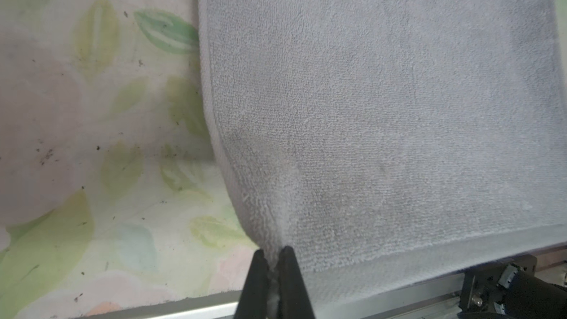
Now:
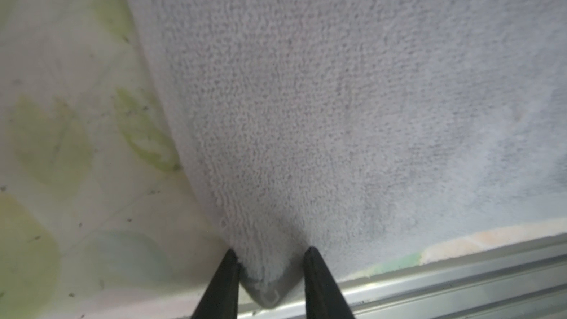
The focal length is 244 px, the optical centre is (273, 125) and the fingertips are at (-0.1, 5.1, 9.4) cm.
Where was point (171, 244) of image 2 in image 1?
[161, 239]
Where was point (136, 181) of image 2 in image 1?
[156, 193]
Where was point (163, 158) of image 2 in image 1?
[175, 182]
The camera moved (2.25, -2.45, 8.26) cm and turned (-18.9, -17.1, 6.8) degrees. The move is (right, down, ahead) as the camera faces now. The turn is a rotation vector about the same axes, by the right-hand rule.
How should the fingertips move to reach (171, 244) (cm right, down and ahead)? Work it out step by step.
In image 1: (161, 239)
Lens distortion: small
With the camera's turn undone = (161, 239) rotated by (18.9, 17.1, -6.8) degrees = (254, 153)
Shift in y = 153 − 244 = -91 px
Pixels from centre = 153 − 125 = 28 px
Depth = (focal length × move down − pixels from centre × move ahead) / shift = (244 × (-2.45) − 28 × 8.26) / (-91) = (-597.8 − 231.28) / (-91) = -829.08 / (-91) = 9.1 cm
Right of the camera ≈ -3.8 cm
Down from the camera ≈ 4.2 cm
Offset = (right, down, depth) − fingertips = (-3.8, 4.2, 9.1) − (-0.1, 5.1, 9.4) = (-3.7, -0.9, -0.3) cm
Is that point where the fingertips would close? maybe
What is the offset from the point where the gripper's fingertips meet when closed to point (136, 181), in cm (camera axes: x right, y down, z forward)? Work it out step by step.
In image 1: (156, 193)
Lens distortion: small
With the camera's turn undone = (156, 193) rotated by (18.9, 17.1, -6.8) degrees = (243, 116)
Shift in x = 243 − 136 = 107 px
Pixels from centre = 243 − 273 = -30 px
Depth = (focal length × move right − pixels from centre × move ahead) / shift = (244 × 2.25 − (-30) × 8.26) / 107 = (549 − (-247.8)) / 107 = 796.8 / 107 = 7.4 cm
Right of the camera = (x − centre x) × depth / focal length = (136 − 273) × 7.4 / 244 = -4.2 cm
Down from the camera = (y − centre y) × depth / focal length = (181 − 125) × 7.4 / 244 = 1.7 cm
Offset = (right, down, depth) − fingertips = (-4.2, 1.7, 7.4) − (-0.1, 5.1, 9.4) = (-4.1, -3.4, -2.0) cm
Is that point where the fingertips would close? no
